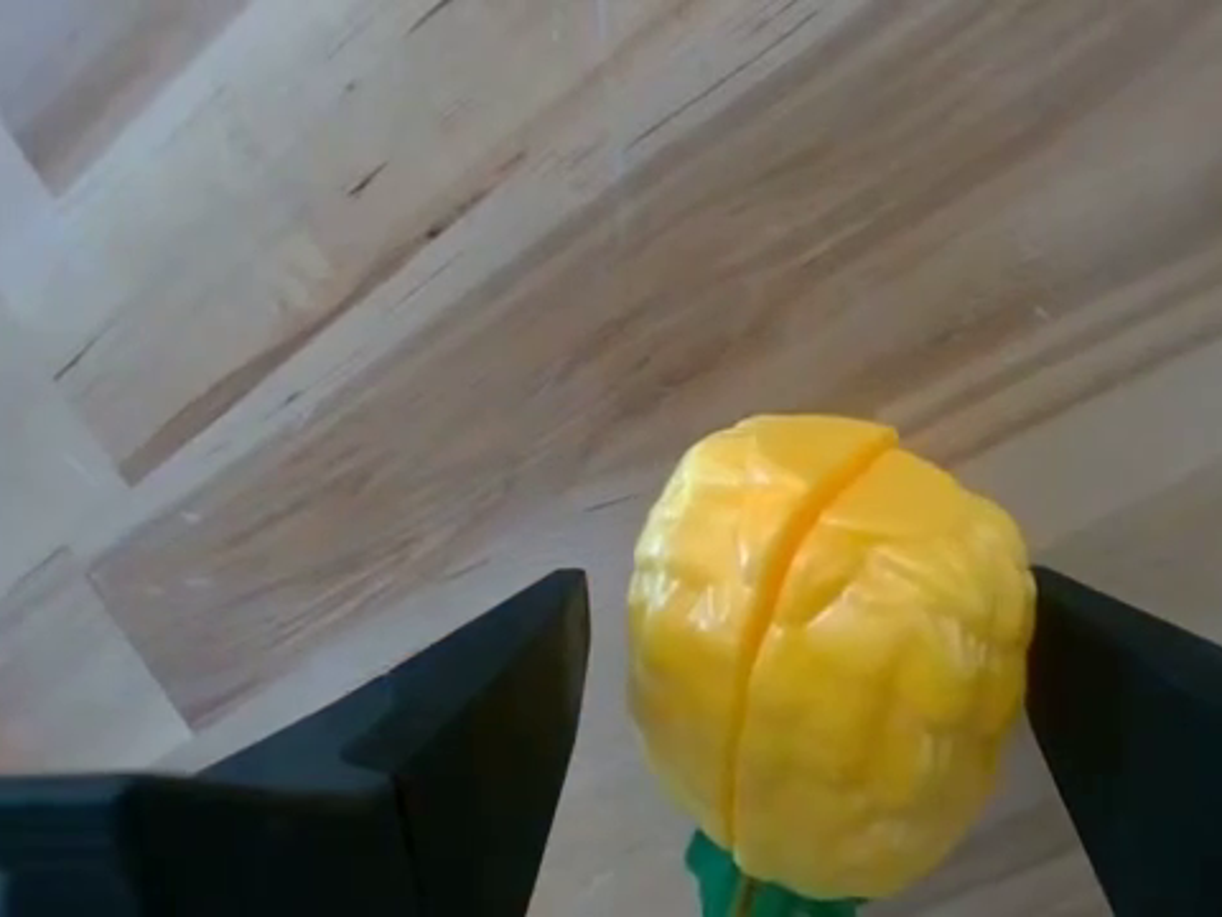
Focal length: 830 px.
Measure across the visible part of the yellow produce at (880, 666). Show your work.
Physical span ≈ 4.2 cm
Opposite edges: (630, 666), (1027, 666)
Span in the image = 1027 - 630 = 397 px
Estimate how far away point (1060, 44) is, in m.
0.11
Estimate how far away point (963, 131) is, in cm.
11.1
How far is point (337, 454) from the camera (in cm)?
13.8
